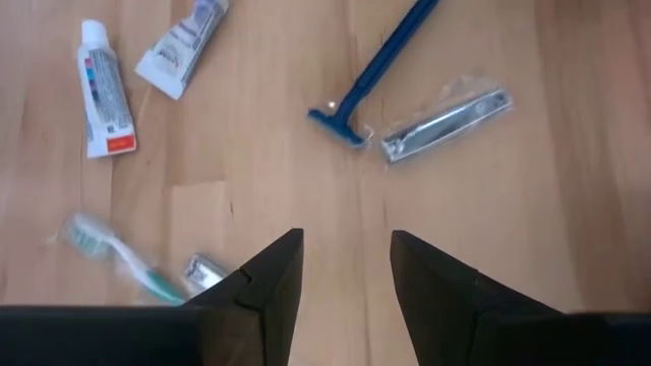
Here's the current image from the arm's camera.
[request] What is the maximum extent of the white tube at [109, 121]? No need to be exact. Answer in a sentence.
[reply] I'd put the white tube at [109, 121] at 10 cm.
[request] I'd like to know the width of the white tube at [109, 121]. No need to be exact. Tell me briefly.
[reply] Roughly 3 cm.
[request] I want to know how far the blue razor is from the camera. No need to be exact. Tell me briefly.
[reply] Maybe 20 cm.
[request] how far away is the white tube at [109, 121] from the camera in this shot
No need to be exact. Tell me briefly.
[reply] Depth: 24 cm.
